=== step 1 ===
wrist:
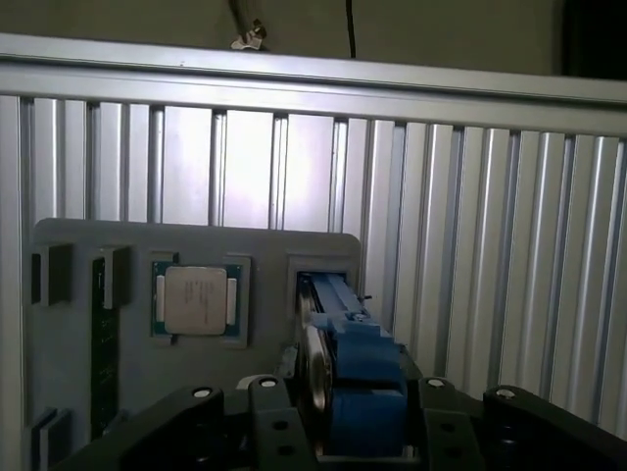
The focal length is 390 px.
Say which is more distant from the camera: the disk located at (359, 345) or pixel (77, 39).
Pixel (77, 39).
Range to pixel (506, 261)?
Approximately 26.9 cm.
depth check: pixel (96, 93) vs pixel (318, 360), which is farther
It's pixel (96, 93).
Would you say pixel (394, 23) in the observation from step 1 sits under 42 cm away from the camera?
no
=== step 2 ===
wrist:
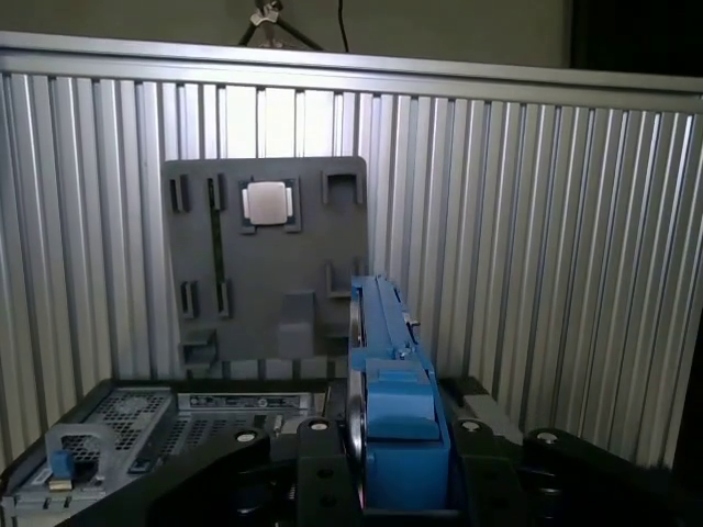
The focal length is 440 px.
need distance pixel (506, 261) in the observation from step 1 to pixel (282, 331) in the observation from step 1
Close to 16.1 cm.
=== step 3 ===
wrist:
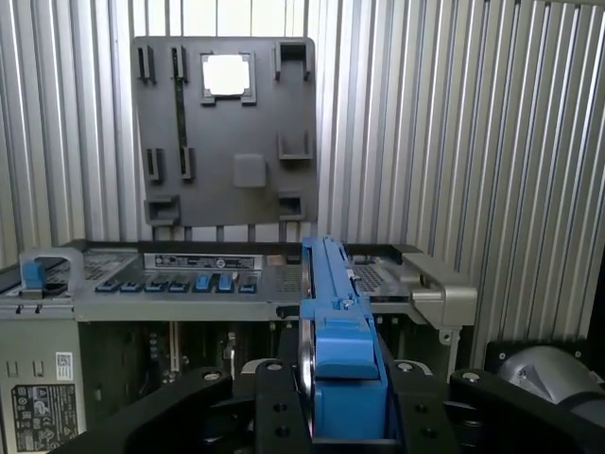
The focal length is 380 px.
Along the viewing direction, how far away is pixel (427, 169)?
48.0 cm, roughly.
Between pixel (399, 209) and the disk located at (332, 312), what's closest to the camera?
The disk located at (332, 312) sits closer.
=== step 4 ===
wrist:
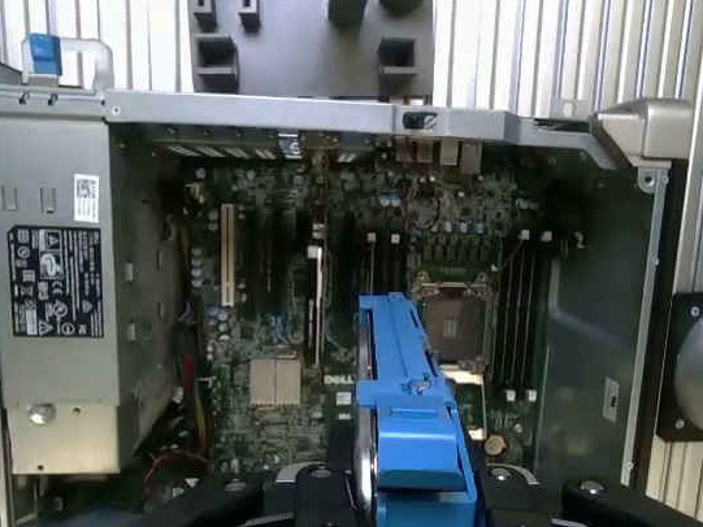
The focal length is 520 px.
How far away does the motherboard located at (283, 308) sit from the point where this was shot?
Estimated at 44.7 cm.
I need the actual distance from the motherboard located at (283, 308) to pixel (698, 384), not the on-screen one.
Looks like 40.9 cm.
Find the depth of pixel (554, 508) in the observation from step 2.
Estimated at 10.6 cm.
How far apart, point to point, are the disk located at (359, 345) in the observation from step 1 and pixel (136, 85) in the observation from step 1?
About 21.6 cm.
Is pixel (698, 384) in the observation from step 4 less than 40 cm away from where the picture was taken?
no
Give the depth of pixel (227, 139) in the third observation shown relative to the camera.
Somewhere near 44.1 cm.
